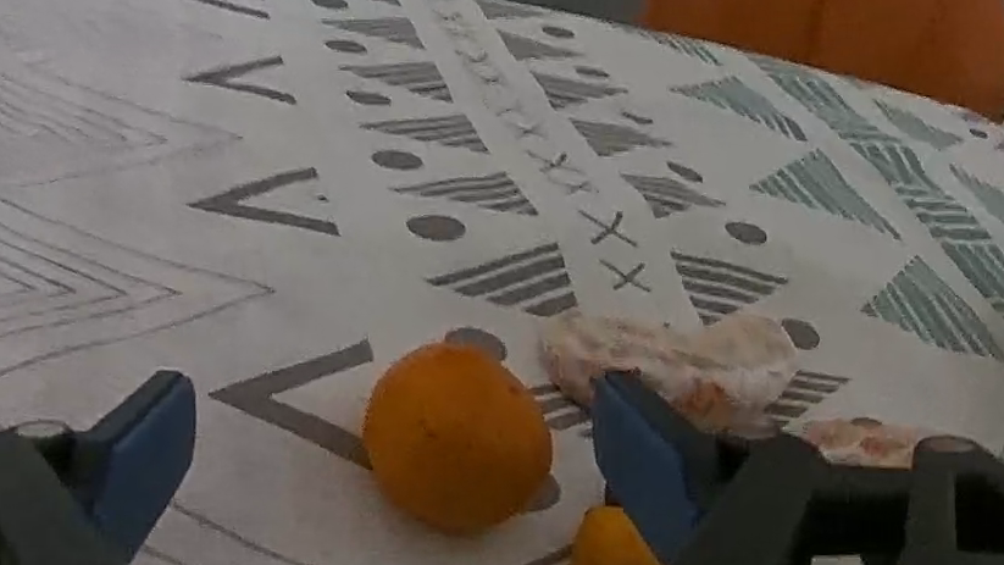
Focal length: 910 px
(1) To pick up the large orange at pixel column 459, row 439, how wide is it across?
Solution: 0.042 m
